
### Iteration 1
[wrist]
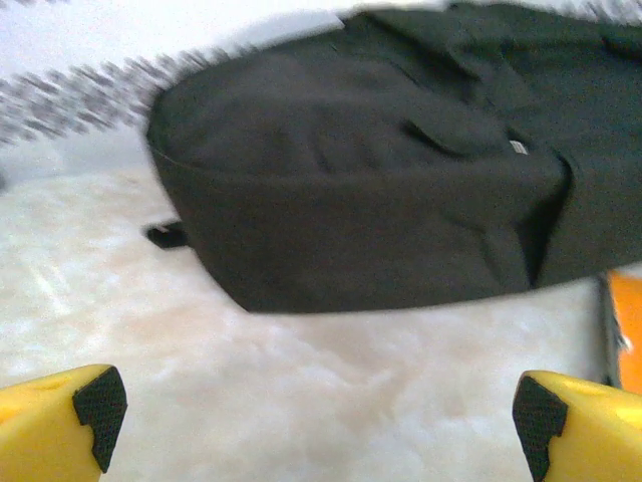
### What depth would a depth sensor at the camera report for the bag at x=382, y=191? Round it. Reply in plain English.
Around 17 cm.

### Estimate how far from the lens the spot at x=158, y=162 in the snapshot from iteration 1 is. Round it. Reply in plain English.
Roughly 22 cm from the viewpoint.

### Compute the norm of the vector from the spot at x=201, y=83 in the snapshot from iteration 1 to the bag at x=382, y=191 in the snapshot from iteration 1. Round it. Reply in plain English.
That's roughly 19 cm.


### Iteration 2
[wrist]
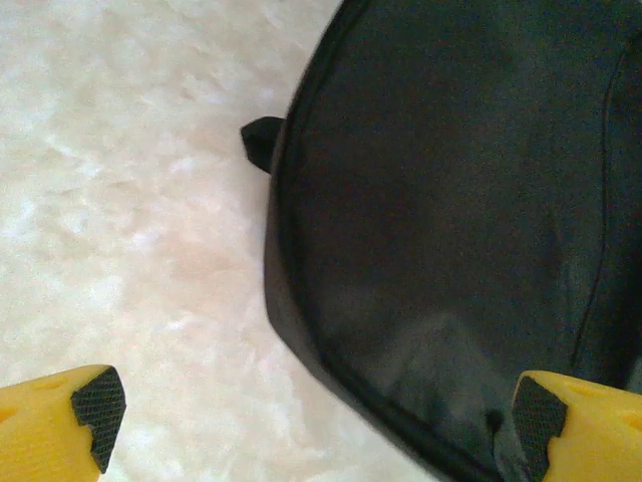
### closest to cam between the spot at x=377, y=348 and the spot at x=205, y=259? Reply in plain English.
Looks like the spot at x=377, y=348.

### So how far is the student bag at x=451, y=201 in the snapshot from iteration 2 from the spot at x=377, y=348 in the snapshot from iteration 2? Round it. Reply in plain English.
7 cm or so.

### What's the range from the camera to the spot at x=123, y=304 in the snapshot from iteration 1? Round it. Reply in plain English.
Depth: 27 cm.


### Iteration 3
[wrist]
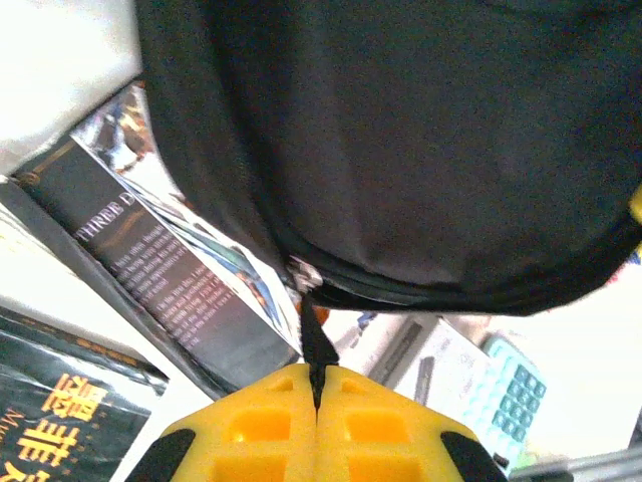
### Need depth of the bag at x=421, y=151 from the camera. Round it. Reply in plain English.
I'd estimate 22 cm.


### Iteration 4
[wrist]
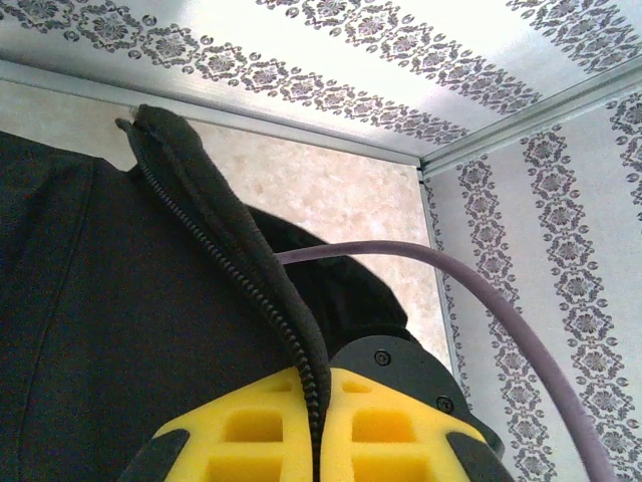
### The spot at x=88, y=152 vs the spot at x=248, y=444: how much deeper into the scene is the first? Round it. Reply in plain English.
36 cm behind.

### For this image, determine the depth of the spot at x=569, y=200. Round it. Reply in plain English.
65 cm from the camera.

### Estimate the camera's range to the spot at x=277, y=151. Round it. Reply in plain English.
Around 58 cm.

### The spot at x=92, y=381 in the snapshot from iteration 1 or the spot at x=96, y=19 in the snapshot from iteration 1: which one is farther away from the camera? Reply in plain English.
The spot at x=96, y=19 in the snapshot from iteration 1, I'd say.


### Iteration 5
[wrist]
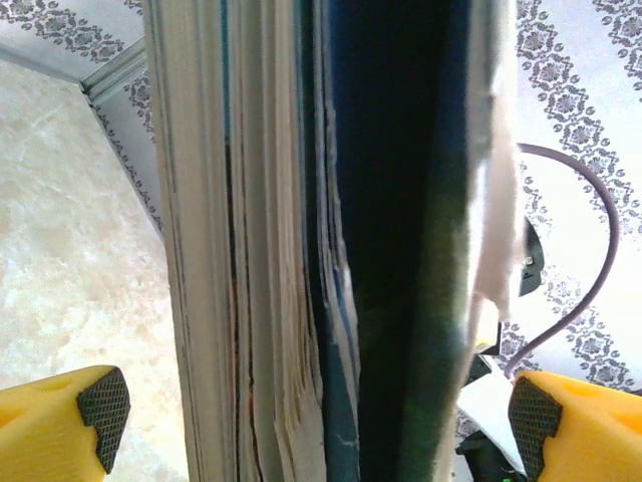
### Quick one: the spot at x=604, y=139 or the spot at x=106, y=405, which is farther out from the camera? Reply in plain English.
I think the spot at x=604, y=139.


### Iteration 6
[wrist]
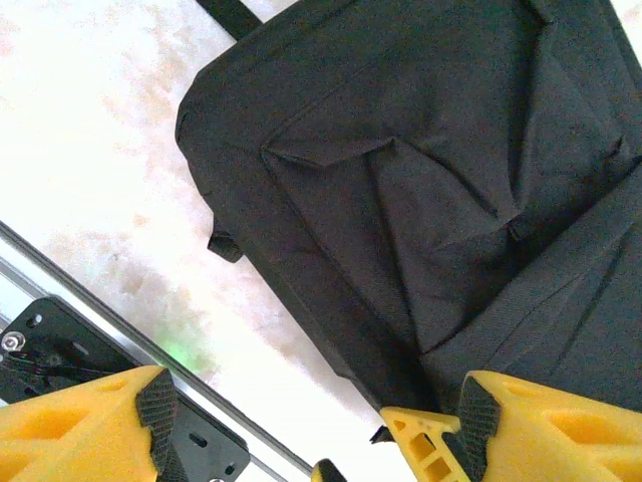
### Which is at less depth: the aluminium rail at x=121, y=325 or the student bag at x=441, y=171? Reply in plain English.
Pretty sure it's the student bag.

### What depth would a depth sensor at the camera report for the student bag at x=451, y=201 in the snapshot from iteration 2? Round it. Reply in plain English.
18 cm or so.

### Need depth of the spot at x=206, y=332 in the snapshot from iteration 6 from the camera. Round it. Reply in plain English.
About 31 cm from the camera.

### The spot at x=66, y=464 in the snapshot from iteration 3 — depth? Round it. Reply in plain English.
The camera is 24 cm from the spot at x=66, y=464 in the snapshot from iteration 3.

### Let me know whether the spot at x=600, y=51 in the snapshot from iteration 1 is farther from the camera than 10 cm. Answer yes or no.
yes

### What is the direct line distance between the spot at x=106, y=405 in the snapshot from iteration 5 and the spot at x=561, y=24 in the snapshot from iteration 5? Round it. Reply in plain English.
About 82 cm, straight-line.

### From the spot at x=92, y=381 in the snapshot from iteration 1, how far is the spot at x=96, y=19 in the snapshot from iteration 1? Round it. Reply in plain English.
Looks like 45 cm.

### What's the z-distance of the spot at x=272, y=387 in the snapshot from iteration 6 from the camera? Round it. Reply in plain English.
It's roughly 32 cm from the lens.

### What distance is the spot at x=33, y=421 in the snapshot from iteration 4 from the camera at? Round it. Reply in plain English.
Approximately 16 cm.

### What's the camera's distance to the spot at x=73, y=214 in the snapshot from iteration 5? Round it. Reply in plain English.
It's roughly 56 cm from the lens.

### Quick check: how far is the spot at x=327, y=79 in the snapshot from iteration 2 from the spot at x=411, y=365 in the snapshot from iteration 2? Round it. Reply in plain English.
Roughly 14 cm in a straight line.

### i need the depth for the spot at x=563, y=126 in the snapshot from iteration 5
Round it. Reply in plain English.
Maybe 67 cm.

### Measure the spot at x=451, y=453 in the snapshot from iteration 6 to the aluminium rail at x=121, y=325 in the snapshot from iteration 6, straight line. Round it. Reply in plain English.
approx 24 cm

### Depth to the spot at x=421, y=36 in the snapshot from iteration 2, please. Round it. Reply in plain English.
The spot at x=421, y=36 in the snapshot from iteration 2 sits about 20 cm away.

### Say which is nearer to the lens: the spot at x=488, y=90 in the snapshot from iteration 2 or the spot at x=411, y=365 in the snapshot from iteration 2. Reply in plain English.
The spot at x=411, y=365 in the snapshot from iteration 2 is nearer.

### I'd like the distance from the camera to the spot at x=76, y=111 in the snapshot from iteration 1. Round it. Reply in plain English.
The spot at x=76, y=111 in the snapshot from iteration 1 sits about 45 cm away.

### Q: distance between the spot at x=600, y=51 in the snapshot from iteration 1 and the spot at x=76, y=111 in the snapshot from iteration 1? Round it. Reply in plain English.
Estimated: 49 cm.

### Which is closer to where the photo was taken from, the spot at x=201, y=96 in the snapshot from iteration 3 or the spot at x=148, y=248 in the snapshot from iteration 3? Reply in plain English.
The spot at x=201, y=96 in the snapshot from iteration 3 is closer to the camera.

